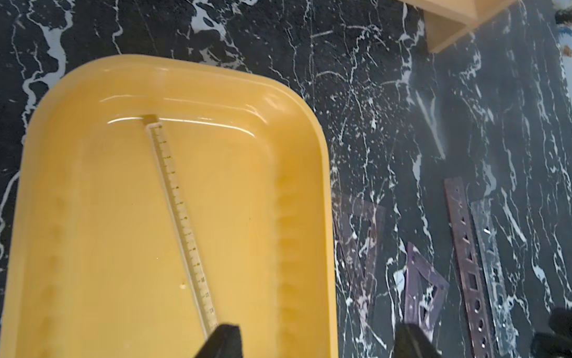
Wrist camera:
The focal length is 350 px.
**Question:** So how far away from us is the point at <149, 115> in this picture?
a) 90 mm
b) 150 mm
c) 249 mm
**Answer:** c

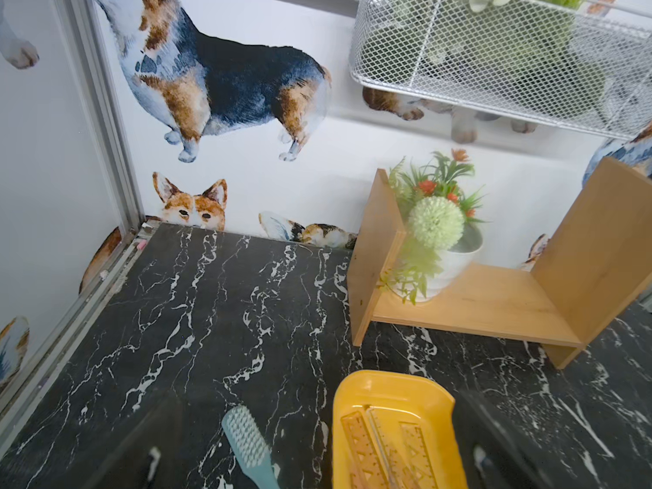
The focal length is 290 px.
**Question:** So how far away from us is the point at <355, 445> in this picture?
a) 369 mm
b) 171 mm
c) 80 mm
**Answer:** a

